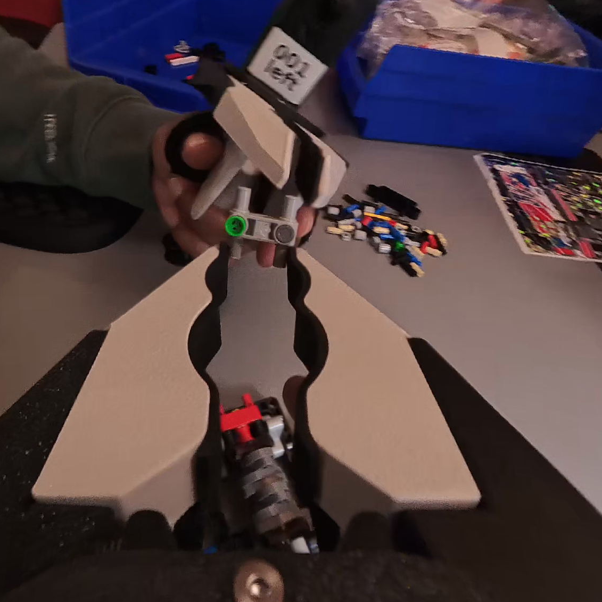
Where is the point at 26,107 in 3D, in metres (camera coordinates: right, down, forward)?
(-0.197, -0.138, 0.283)

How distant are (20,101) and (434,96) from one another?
382mm

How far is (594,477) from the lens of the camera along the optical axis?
0.269 metres

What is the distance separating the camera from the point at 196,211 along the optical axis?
0.191 metres

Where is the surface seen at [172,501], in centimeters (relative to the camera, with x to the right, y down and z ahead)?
(-2.1, 3.2, 6.8)

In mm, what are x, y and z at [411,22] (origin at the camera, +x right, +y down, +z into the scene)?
(118, -310, 481)

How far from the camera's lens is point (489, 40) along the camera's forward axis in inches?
18.23

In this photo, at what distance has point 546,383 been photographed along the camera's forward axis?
308mm

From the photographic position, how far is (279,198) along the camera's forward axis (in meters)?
0.190

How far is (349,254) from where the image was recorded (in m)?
0.357

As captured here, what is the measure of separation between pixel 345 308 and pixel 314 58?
0.212 m

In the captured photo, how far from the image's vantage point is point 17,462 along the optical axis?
0.064m

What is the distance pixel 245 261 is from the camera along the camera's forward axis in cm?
32.8

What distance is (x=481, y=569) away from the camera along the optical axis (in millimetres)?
58
